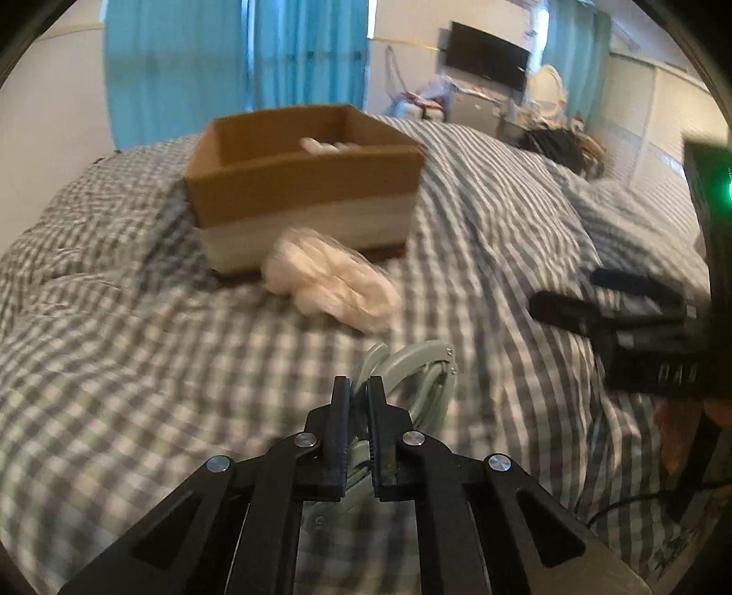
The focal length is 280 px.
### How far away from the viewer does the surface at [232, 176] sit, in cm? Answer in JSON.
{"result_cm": 15.0}

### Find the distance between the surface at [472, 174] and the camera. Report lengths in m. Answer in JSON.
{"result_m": 0.350}

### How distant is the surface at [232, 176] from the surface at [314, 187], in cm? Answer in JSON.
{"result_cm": 5.6}

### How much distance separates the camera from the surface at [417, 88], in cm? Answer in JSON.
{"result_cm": 156.5}

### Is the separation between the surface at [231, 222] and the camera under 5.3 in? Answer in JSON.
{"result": false}

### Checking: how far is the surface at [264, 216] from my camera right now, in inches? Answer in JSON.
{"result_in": 7.1}

